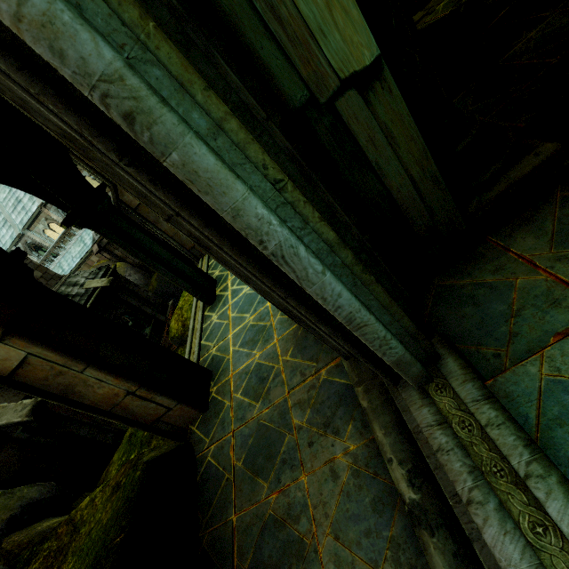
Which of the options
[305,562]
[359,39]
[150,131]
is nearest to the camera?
[150,131]

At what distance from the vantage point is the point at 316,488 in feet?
8.90

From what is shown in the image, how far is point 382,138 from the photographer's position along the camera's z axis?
6.00 feet

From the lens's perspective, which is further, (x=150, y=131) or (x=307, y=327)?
(x=307, y=327)

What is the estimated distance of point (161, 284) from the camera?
2684cm

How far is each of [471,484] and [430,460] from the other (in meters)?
0.30

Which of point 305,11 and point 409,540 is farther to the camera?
point 409,540

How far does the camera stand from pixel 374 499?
7.71ft

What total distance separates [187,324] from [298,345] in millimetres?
5413

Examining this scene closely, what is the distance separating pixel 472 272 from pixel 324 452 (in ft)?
7.21

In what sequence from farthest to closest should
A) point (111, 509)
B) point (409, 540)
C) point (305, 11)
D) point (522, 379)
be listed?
point (111, 509), point (409, 540), point (522, 379), point (305, 11)

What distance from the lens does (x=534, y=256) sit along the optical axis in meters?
2.10

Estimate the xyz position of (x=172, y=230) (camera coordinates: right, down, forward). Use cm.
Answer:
(-353, -169, 892)

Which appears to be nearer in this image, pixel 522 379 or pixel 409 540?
pixel 522 379

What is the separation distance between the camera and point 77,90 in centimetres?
91

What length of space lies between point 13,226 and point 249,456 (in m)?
37.8

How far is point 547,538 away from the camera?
1.32 metres

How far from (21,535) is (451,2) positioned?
16.4m

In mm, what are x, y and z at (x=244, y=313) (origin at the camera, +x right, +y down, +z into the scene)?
(-774, 565, 5566)

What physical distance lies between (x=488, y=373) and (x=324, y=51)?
221cm

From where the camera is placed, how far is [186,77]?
3.02 feet

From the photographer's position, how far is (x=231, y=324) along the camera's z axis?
5660 millimetres

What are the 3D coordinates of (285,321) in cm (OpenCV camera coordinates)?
(2, 59, 454)
